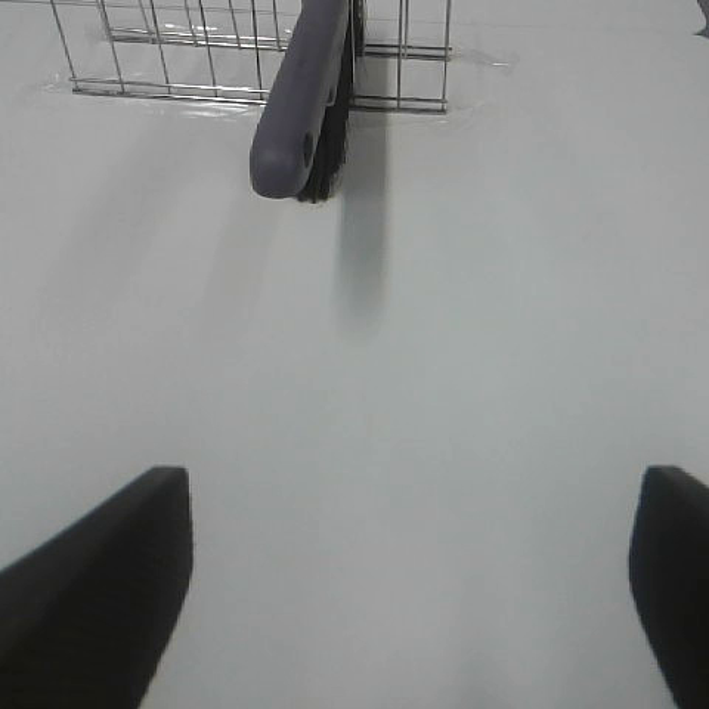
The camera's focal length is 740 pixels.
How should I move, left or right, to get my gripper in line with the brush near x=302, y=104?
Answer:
Left
